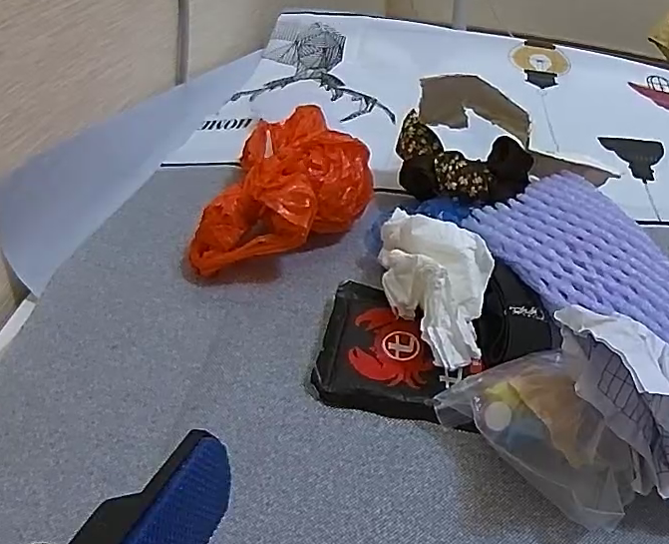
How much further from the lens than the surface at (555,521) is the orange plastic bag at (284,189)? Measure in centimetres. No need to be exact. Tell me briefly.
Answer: Roughly 10 centimeters farther from the camera.
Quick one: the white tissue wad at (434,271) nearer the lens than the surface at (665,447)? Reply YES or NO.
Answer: NO
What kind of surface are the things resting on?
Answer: A grey, fabric-like surface
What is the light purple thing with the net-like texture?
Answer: It is a piece of foam netting, like the sleeves used to protect fruit.
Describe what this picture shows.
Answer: A crumpled orange plastic bag lies to the left of a pile of mixed items, including white tissue, purple foam netting, a clear plastic bag and a black item with a red crab on it, with a blue and black gripper finger at the lower left.
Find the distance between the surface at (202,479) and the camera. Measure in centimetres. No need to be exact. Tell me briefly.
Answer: About 11 centimeters.
